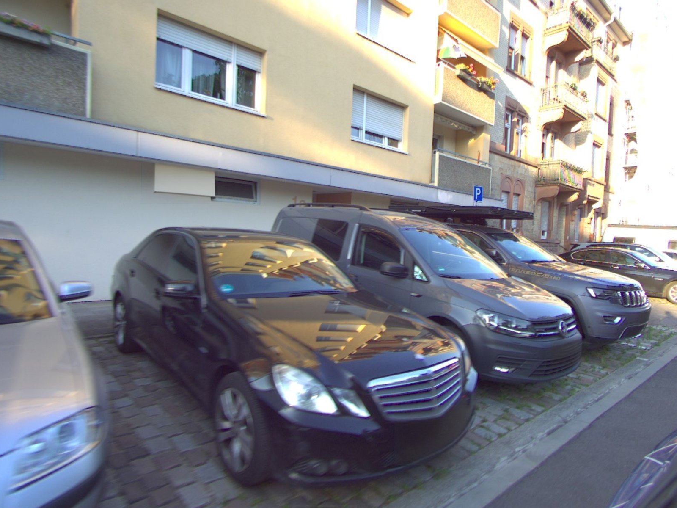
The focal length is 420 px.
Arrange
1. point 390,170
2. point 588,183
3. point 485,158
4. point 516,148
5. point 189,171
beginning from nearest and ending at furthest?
point 189,171, point 390,170, point 485,158, point 516,148, point 588,183

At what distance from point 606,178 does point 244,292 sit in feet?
85.8

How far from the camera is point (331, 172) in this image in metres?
9.93

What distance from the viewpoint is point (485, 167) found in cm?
1542

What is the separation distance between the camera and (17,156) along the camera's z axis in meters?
6.45

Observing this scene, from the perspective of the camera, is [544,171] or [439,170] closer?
[439,170]

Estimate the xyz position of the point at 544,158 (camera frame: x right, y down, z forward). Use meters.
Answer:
(9.41, -4.21, 19.65)

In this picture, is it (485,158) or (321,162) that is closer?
(321,162)

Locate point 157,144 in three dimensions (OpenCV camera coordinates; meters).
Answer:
(-3.17, -1.84, 7.18)

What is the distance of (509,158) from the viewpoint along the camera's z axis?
17660 mm

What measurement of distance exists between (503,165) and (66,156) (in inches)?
610

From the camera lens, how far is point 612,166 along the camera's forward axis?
1058 inches

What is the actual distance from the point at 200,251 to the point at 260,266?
823 mm

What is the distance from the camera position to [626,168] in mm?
28227

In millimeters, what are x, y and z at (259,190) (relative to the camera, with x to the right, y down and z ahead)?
(-1822, -1403, 9561)

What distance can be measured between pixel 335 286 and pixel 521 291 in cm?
198

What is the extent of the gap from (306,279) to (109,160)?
538 cm

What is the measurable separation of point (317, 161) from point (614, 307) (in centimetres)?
631

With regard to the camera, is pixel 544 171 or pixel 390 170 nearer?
pixel 390 170

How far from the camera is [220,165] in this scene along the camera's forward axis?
7.99 meters

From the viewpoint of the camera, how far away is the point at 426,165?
536 inches

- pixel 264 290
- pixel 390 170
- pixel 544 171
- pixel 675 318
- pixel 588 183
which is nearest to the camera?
pixel 264 290

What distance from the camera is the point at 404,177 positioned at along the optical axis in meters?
12.9
